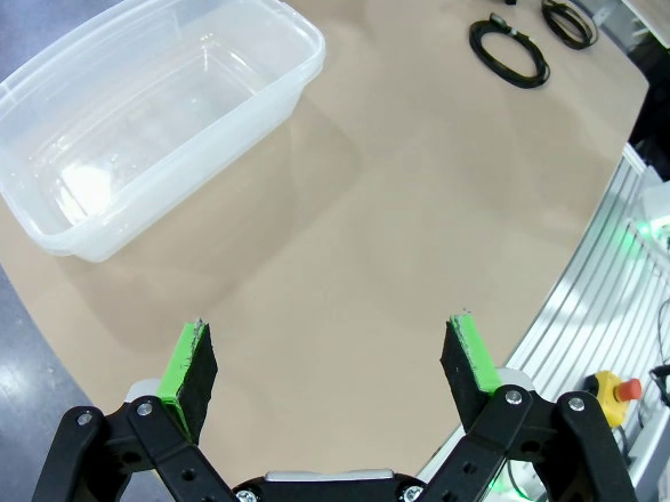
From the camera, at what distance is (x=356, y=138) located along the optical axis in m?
0.483

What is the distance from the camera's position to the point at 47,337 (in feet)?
1.116

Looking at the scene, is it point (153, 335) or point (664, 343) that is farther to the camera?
point (664, 343)

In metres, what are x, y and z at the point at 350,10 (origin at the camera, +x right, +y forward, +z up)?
(0.025, 0.557, 0.365)

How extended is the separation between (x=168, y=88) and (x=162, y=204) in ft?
0.553

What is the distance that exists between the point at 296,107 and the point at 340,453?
1.281ft

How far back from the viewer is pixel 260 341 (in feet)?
1.276

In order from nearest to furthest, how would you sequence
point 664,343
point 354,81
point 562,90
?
point 354,81, point 562,90, point 664,343

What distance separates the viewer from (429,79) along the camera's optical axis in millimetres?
544

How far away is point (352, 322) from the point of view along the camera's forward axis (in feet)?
1.361

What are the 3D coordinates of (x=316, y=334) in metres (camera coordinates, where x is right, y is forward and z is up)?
(-0.018, 0.403, -0.083)

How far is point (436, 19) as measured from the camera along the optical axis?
0.595 meters

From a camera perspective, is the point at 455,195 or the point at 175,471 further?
the point at 455,195

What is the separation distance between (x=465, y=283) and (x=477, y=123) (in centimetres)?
23.5

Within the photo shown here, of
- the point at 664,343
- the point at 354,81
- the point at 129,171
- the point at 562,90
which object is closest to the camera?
the point at 129,171

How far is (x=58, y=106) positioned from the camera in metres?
0.369

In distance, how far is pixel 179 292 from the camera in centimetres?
38.5

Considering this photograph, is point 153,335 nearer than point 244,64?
Yes

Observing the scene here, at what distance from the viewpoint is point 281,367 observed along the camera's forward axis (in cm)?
38.5

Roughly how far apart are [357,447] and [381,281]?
17.4 cm

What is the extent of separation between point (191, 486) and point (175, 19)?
498 mm

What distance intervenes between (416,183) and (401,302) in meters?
0.147

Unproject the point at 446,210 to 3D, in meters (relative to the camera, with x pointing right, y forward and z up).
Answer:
(0.134, 0.480, 0.048)
